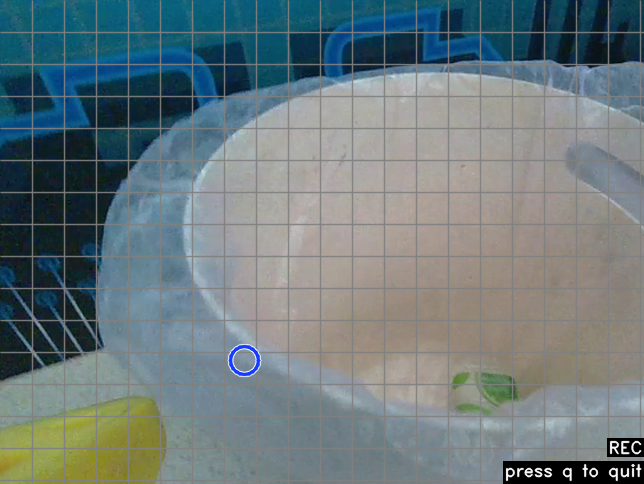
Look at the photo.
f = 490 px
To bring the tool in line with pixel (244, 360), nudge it left.
